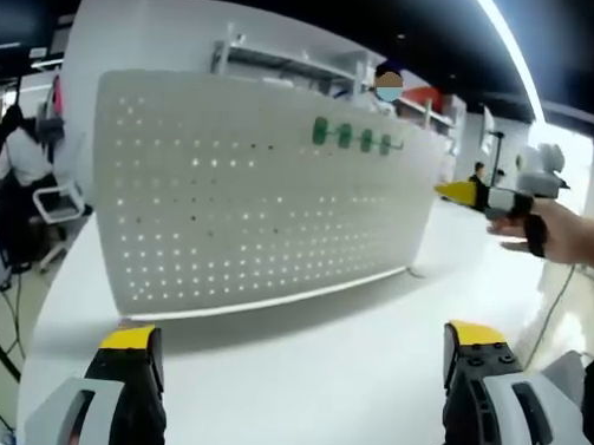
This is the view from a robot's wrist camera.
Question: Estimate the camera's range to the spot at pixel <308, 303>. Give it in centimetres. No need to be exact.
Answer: 47 centimetres

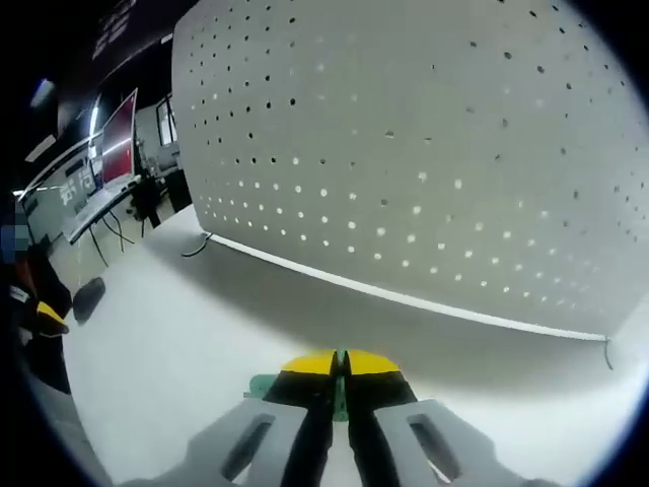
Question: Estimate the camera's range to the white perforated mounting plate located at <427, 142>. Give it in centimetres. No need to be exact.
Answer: 12 centimetres

